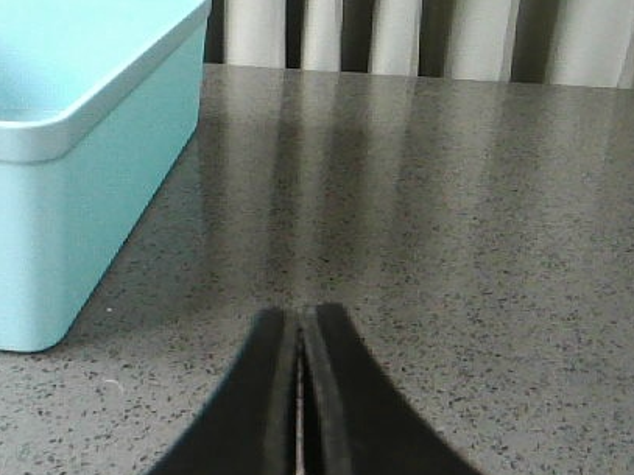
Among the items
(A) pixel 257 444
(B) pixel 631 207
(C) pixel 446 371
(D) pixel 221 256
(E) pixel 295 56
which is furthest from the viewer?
(E) pixel 295 56

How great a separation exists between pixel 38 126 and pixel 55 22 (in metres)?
0.32

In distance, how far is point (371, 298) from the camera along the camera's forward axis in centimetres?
38.2

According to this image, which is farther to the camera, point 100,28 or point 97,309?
point 100,28

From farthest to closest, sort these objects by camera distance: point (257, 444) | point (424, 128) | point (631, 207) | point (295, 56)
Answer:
point (295, 56) > point (424, 128) > point (631, 207) > point (257, 444)

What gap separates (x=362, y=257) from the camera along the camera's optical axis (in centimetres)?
41.9

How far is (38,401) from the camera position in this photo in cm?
30.2

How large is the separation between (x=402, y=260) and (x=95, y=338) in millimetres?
166

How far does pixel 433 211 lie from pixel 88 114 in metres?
0.24

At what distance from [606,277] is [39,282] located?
283 millimetres

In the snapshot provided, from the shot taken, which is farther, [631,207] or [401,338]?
[631,207]

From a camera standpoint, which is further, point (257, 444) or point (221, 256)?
point (221, 256)

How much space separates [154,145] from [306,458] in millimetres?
366

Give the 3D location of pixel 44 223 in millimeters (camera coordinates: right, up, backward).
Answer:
(-107, 6, -302)

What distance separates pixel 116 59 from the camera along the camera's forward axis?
56.9 cm

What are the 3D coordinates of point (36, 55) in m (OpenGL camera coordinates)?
(-0.212, 0.138, -0.570)

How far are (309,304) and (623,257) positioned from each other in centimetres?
18.5

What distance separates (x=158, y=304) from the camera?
367mm

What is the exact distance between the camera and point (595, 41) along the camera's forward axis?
2.448 ft

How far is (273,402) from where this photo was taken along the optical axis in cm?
8.6

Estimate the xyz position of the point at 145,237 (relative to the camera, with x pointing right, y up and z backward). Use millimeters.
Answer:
(-95, 0, -427)

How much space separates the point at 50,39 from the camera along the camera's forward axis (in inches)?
22.18

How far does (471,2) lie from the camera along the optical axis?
737 millimetres
